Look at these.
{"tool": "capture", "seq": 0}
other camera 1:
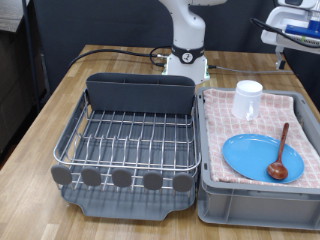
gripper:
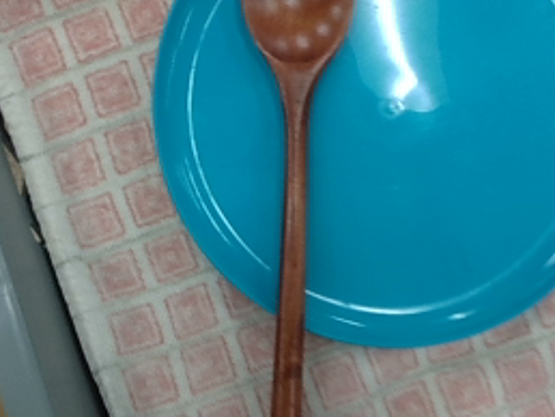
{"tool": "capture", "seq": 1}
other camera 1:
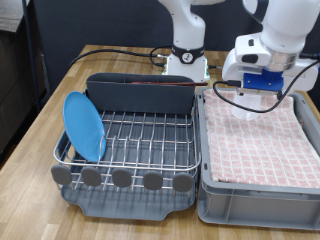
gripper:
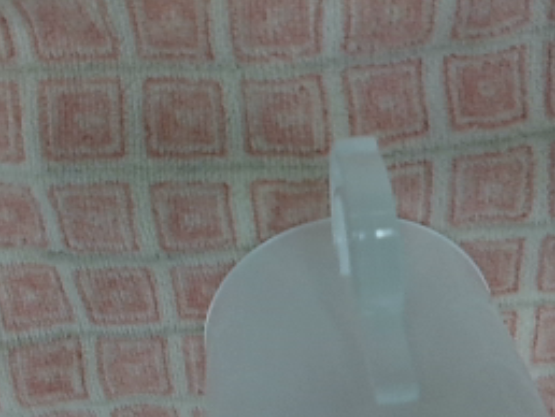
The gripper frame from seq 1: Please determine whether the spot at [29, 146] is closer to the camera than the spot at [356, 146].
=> No.
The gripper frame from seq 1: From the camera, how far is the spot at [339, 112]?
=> About 13.9 centimetres.
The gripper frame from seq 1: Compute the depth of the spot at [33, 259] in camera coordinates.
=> About 15.8 centimetres.
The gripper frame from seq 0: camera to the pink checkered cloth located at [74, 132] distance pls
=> About 25.2 centimetres.
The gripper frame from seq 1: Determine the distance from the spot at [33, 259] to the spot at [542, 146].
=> About 12.0 centimetres.
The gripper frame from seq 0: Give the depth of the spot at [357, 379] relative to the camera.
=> About 25.1 centimetres.
